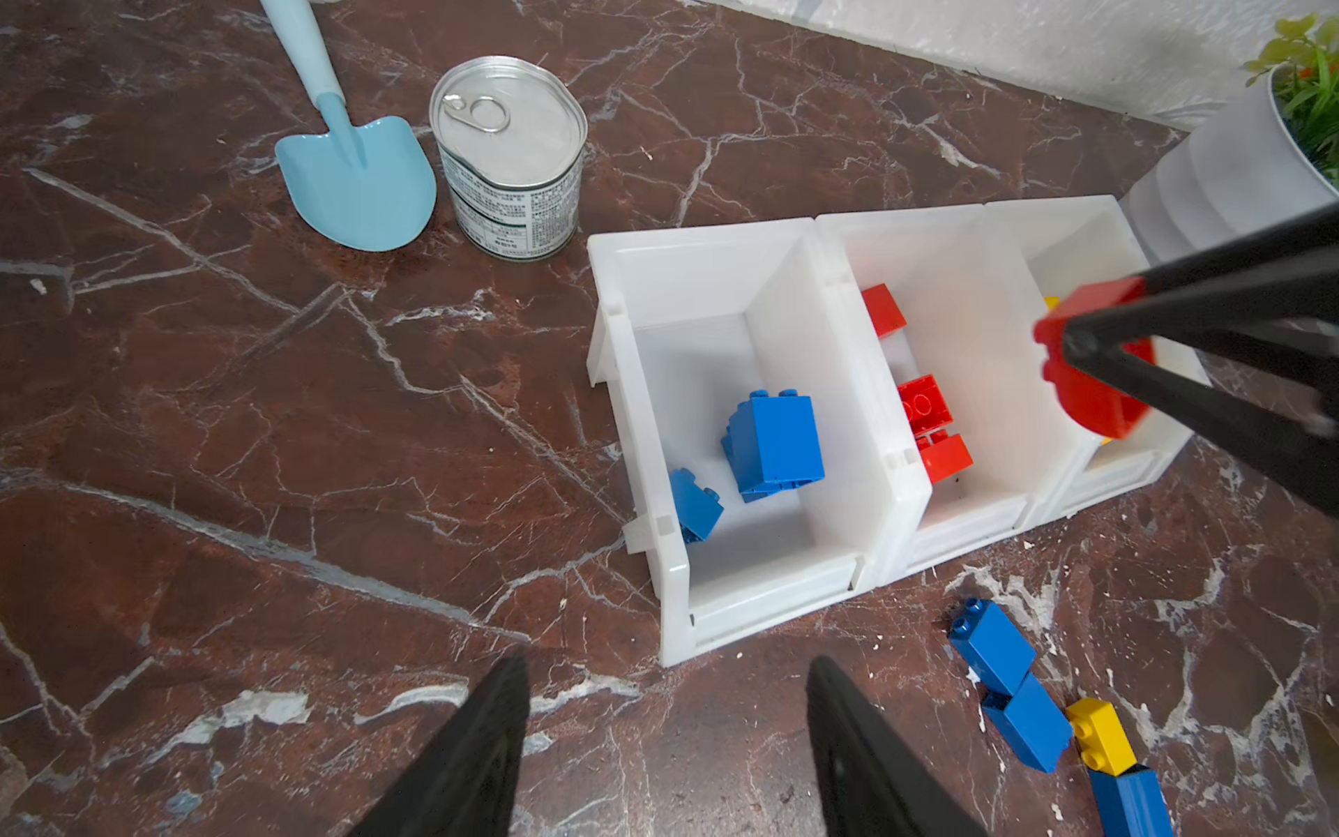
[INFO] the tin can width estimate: 7 centimetres
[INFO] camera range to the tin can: 24 centimetres
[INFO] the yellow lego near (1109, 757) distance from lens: 27 centimetres
